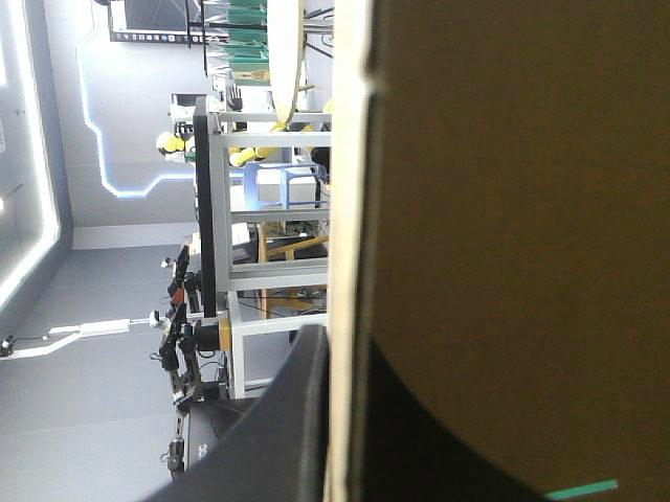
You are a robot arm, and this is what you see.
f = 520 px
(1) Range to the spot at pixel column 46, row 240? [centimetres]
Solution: Roughly 502.6 centimetres from the viewpoint.
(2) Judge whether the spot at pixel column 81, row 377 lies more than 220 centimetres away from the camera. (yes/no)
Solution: Yes.
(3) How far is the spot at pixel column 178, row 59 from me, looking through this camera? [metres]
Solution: Approximately 5.043 metres.
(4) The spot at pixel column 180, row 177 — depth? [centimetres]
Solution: It's about 543.2 centimetres away.
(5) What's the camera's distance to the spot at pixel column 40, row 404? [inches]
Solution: Looks like 140.4 inches.
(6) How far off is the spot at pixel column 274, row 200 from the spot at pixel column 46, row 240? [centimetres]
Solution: ~259.7 centimetres
